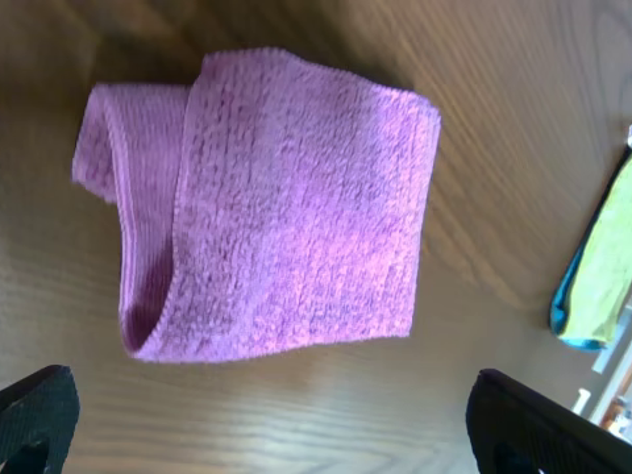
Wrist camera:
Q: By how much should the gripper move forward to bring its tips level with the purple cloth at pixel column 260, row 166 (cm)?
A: 7.5 centimeters
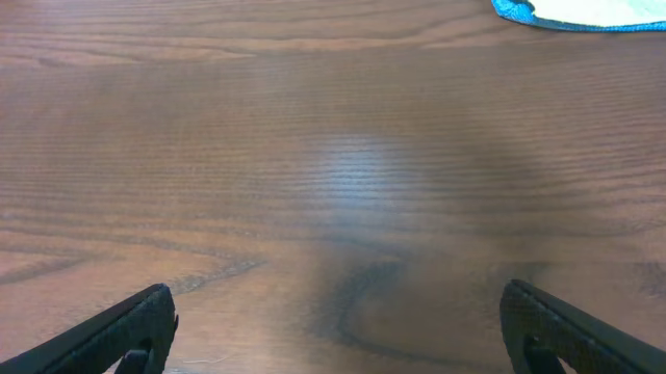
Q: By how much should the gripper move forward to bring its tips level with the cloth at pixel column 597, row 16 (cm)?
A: 22.5 centimeters
